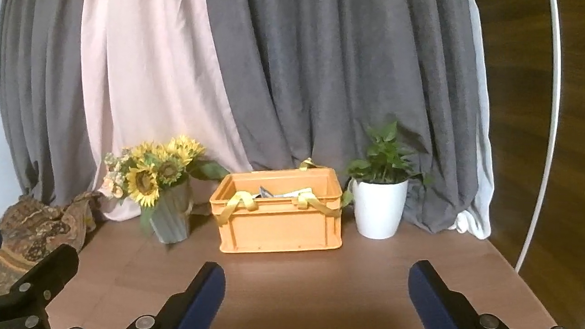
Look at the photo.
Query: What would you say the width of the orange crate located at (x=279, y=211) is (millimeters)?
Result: Width-wise, the orange crate located at (x=279, y=211) comes in at 284 mm.
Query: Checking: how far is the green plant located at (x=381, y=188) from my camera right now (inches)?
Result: Along the camera's viewing axis, the green plant located at (x=381, y=188) is 24.2 in out.
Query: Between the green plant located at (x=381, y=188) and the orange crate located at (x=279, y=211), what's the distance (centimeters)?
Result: Measured point to point, the green plant located at (x=381, y=188) and the orange crate located at (x=279, y=211) are 22.9 cm apart.
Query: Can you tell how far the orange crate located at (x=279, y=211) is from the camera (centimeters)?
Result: The camera sees the orange crate located at (x=279, y=211) at a depth of 60.3 cm.
